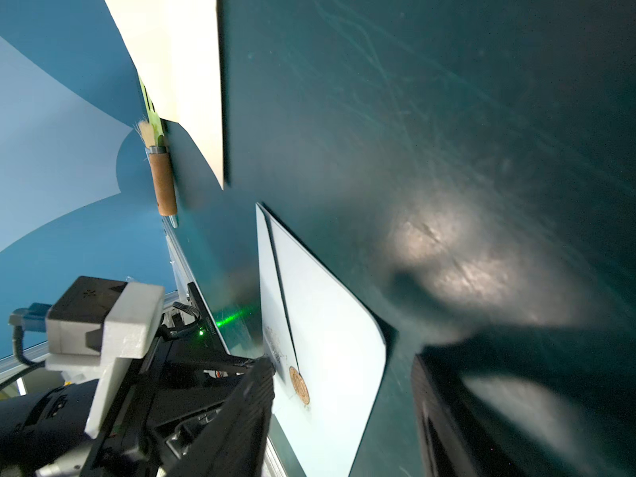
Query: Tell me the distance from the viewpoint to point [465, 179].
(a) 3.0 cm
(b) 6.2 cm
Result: b
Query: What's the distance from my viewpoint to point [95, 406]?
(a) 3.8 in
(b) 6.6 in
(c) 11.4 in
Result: b
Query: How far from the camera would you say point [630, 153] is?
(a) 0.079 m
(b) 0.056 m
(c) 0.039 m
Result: c
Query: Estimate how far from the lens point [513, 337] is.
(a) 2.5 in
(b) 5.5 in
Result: a
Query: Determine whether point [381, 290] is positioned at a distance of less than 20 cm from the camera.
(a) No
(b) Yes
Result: b
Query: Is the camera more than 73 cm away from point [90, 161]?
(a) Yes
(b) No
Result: b
